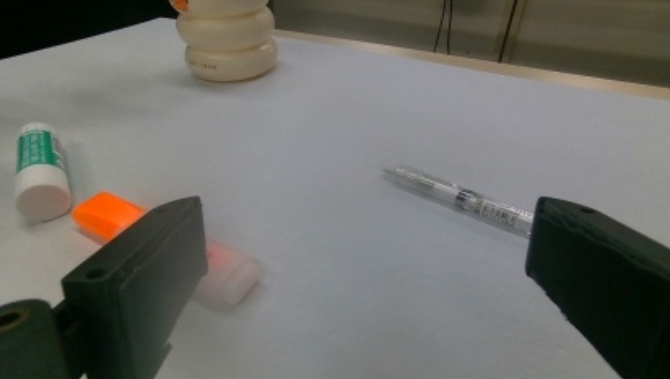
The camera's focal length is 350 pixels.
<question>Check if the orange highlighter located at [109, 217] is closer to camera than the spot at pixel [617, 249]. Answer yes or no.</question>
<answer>no</answer>
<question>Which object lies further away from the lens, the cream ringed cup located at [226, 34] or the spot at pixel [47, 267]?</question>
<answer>the cream ringed cup located at [226, 34]</answer>
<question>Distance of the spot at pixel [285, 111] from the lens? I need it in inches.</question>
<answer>12.5 inches</answer>
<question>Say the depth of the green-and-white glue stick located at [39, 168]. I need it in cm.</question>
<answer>21.3 centimeters</answer>
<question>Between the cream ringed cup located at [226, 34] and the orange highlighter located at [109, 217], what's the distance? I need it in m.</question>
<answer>0.225 meters</answer>
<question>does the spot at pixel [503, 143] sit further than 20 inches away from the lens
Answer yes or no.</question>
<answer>no</answer>
